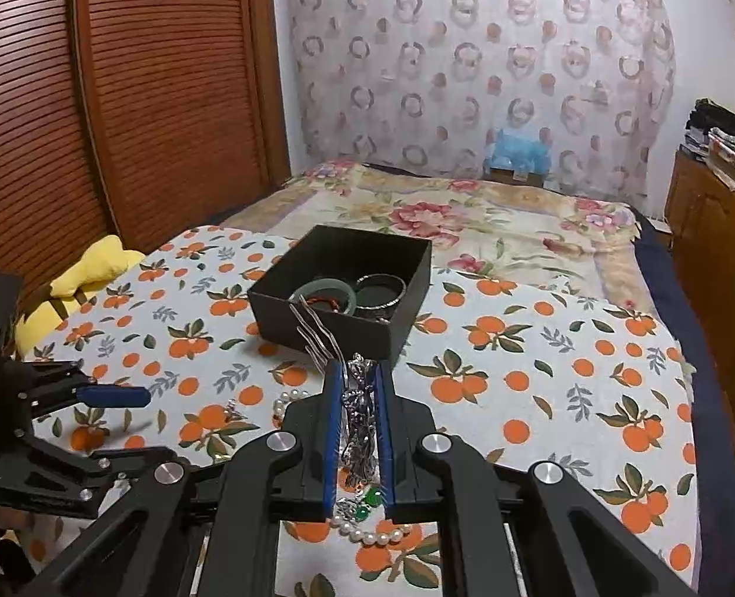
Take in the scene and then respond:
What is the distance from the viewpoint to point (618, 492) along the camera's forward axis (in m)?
0.180

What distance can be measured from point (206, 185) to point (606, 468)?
4.238ft

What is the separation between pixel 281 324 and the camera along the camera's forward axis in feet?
0.984

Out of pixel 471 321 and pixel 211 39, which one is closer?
pixel 471 321

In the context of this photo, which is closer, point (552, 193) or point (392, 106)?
point (552, 193)

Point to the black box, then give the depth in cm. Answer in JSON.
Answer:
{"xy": [389, 327], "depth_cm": 25.6}

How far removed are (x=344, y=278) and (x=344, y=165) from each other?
124.9 centimetres

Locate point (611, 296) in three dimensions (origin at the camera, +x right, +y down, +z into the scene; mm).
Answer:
(626, 1, 780)

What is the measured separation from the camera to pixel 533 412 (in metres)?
0.247

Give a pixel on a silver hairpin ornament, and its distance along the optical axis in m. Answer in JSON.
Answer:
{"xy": [360, 416], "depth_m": 0.117}

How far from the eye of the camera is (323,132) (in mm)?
2227

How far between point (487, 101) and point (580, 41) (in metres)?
0.685

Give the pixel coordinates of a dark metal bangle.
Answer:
[381,292]

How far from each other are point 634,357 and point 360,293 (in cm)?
28.8

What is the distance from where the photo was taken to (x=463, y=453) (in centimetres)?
7.6

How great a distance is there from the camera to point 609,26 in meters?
1.168

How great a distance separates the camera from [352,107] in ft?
6.739

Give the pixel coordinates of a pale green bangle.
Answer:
(326,292)

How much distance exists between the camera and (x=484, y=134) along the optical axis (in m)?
1.873

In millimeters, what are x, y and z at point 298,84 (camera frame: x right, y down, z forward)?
(-448, -1410, 2071)

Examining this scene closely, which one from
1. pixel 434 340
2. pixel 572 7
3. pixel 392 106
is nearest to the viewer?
pixel 434 340
